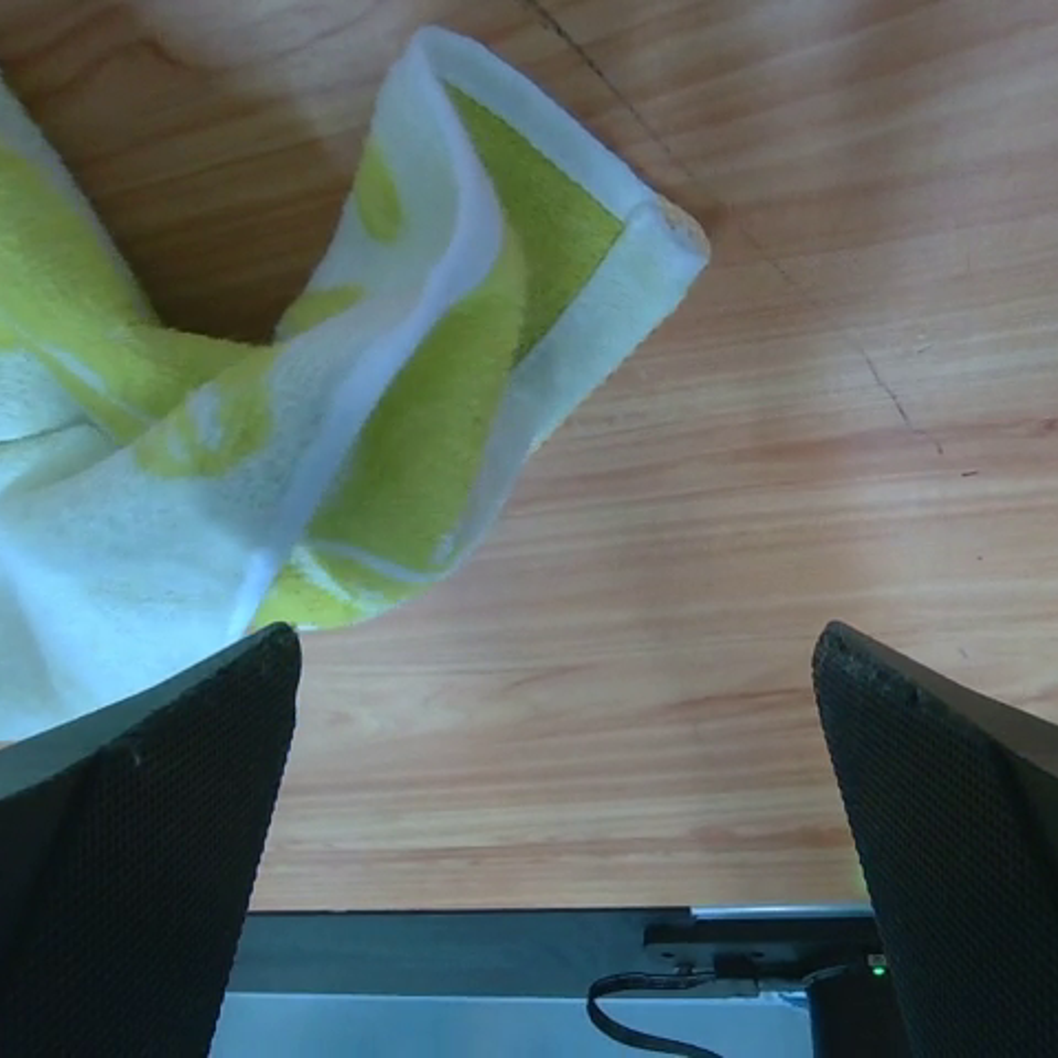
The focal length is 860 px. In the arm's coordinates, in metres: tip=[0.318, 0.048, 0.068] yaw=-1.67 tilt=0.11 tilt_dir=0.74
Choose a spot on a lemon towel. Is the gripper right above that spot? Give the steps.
Lemon towel: pixel (111, 490)
Going straight down, the gripper lands at: (578, 460)
Offset right in the image ≈ -0.068 m
Offset up in the image ≈ 0.031 m (measured parallel to the ground, though from here the point appears below the landing spot)
Image right, in the arm's axes = (cos(yaw), sin(yaw)) = (cos(-1.67), sin(-1.67)) = (-0.099, -0.995)
Image up, in the arm's axes = (-sin(yaw), cos(yaw)) = (0.995, -0.099)
Move = offset right × image right + offset up × image up = -0.068 × (-0.099, -0.995) + 0.031 × (0.995, -0.099) = (0.038, 0.065) m
New position = tip + move = (0.318, 0.048) + (0.038, 0.065) = (0.356, 0.113) m
Distance to move = √(0.038² + 0.065²) = 0.075 m
Lined up (within 0.02 m)? 0.075 ≥ 0.02, so no
